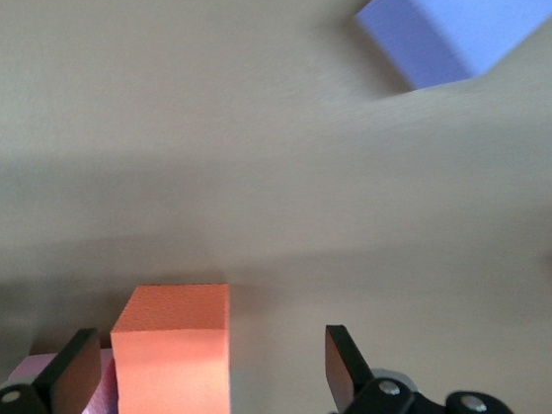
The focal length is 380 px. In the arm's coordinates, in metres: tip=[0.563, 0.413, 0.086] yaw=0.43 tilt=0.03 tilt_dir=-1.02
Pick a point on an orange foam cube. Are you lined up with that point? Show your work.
Orange foam cube: at (174, 361)
Where the gripper would land: (219, 265)
Offset right in the image ≈ -0.023 m
Offset up in the image ≈ -0.030 m
Image right, in the arm's axes = (cos(yaw), sin(yaw)) = (cos(0.43), sin(0.43)) = (0.909, 0.417)
Image up, in the arm's axes = (-sin(yaw), cos(yaw)) = (-0.417, 0.909)
Move = offset right × image right + offset up × image up = -0.023 × (0.909, 0.417) + (-0.030) × (-0.417, 0.909) = (-0.008, -0.037) m
Target = tip + move = (0.563, 0.413) + (-0.008, -0.037) = (0.555, 0.376) m
Length of the move = √((-0.008)² + (-0.037)²) = 0.038 m
Lined up (within 0.02 m)? 0.038 ≥ 0.02, so no
